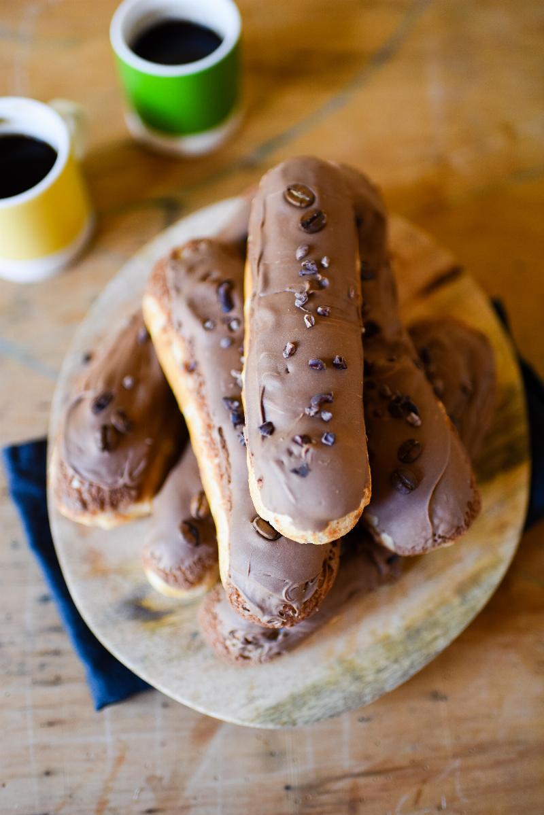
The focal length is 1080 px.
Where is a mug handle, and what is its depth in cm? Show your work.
Pixel: (73, 124)
Endpoints: (61, 98), (84, 155)
Size in the image = √((84 - 61)² + (155 - 98)²) = 61 px
Physical size ≈ 3.5 cm
Distance from the camera = focal length · physical size / size in the image = 1080 · 3.5 / 61 = 62.0 cm
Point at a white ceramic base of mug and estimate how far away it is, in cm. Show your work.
Pixel: (182, 141)
Endpoints: (130, 134), (229, 136)
Size in the image = √((229 - 130)² + (136 - 134)²) = 99 px
Physical size ≈ 5.9 cm
Distance from the camera = focal length · physical size / size in the image = 1080 · 5.9 / 99 = 64.4 cm
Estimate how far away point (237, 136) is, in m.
0.655
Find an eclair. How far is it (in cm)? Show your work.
Pixel: (404, 412)
Endpoints: (355, 170), (430, 548)
Size in the image = √((430 - 355)² + (548 - 170)²) = 385 px
Physical size ≈ 17.5 cm
Distance from the camera = focal length · physical size / size in the image = 1080 · 17.5 / 385 = 49.1 cm
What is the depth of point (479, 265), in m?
0.621
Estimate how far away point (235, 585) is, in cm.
47.4
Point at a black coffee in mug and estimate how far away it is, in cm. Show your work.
Pixel: (175, 42)
Endpoints: (130, 45), (221, 39)
Size in the image = √((221 - 130)² + (45 - 39)²) = 91 px
Physical size ≈ 5.2 cm
Distance from the camera = focal length · physical size / size in the image = 1080 · 5.2 / 91 = 61.7 cm
